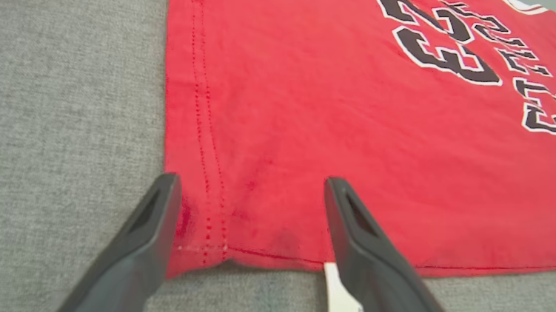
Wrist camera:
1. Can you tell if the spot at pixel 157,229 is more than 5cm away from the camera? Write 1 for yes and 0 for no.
1
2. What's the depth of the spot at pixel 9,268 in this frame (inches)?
about 3.5in
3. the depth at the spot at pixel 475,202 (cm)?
about 17.3cm
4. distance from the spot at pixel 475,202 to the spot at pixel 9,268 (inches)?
about 7.2in
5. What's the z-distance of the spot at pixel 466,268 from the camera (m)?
about 0.151m
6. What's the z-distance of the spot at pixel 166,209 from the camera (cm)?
about 8.6cm
